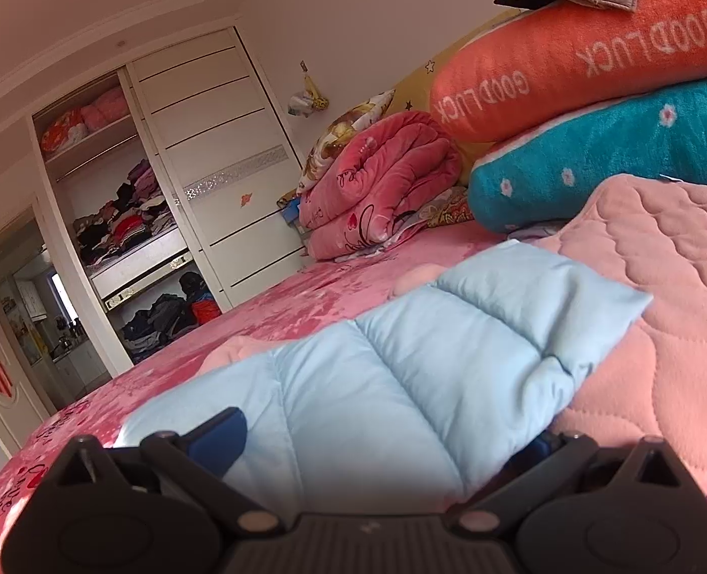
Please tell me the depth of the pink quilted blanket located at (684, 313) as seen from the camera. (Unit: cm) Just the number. 10.7
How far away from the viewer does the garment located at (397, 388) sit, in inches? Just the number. 4.9
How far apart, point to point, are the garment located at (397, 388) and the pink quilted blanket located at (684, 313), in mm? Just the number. 122
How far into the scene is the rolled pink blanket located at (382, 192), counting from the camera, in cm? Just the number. 100.8
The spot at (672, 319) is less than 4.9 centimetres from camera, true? no
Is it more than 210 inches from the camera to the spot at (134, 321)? no
